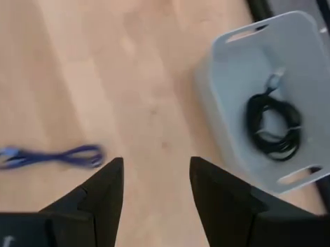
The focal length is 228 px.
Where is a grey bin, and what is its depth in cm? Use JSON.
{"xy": [227, 91], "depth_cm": 33.1}
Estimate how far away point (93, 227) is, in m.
0.06
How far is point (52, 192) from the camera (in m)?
0.30
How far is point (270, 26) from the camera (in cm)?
27.6
